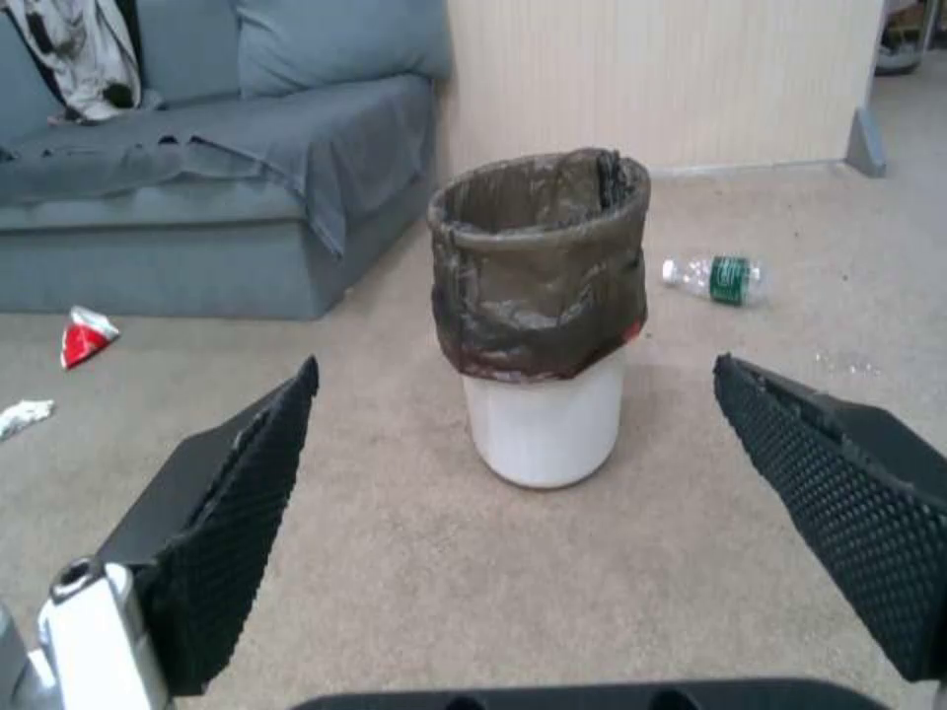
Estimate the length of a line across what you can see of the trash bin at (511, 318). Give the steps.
Actual size ~ 23.7 cm
Edge pixels: (434, 318), (645, 318)
Apparent size = 645 - 434 = 211 px
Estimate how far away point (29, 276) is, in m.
1.242
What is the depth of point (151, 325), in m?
1.120
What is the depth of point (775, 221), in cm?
109.7
